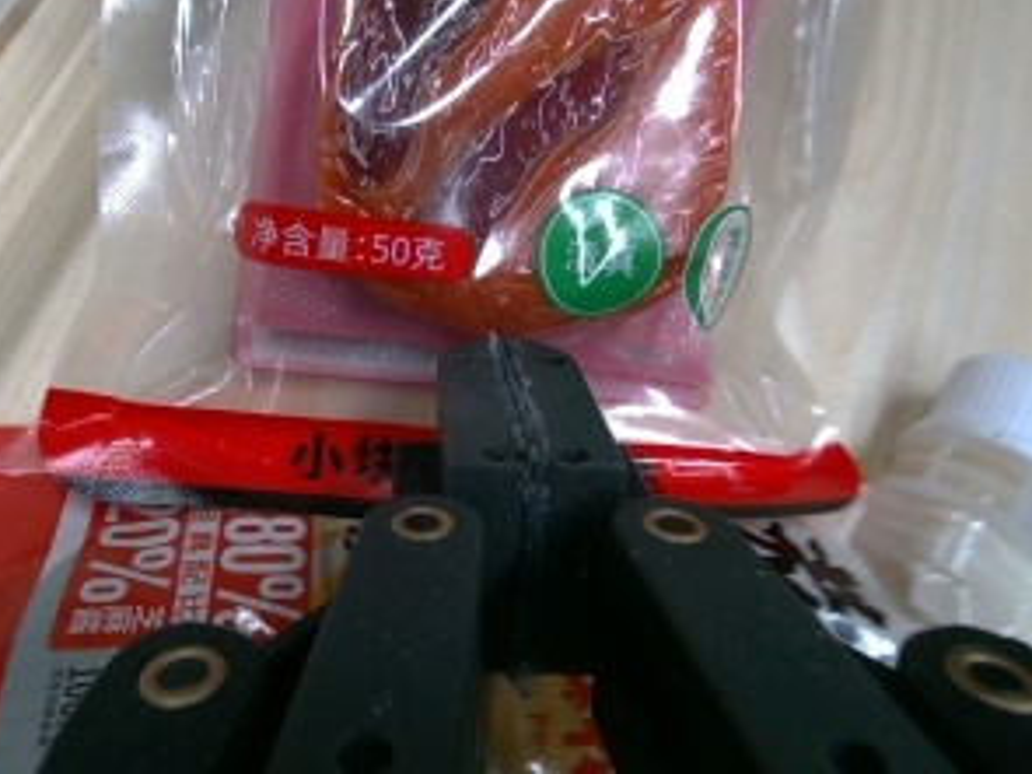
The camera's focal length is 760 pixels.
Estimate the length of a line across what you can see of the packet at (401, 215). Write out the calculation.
Actual span ≈ 12.3 cm
Opposite edges: (103, 210), (817, 222)
Span in the image = √((817 - 103)² + (222 - 210)²) = 714 px
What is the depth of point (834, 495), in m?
0.098
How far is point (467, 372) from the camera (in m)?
0.088
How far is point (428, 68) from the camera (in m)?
0.088
